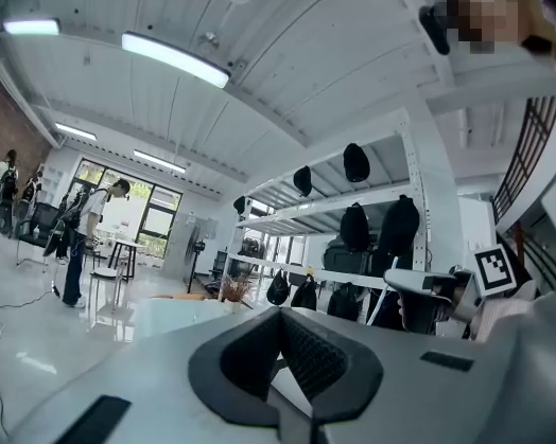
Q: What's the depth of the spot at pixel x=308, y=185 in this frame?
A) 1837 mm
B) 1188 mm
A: B
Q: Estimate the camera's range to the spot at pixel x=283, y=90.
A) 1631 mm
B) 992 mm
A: A
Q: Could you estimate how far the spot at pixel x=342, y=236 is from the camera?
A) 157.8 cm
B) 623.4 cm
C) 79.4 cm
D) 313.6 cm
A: C
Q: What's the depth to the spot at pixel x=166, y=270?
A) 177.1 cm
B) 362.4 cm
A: B
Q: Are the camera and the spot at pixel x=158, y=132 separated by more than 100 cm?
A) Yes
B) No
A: A
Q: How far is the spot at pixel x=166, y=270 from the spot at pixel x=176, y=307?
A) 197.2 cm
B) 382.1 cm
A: B
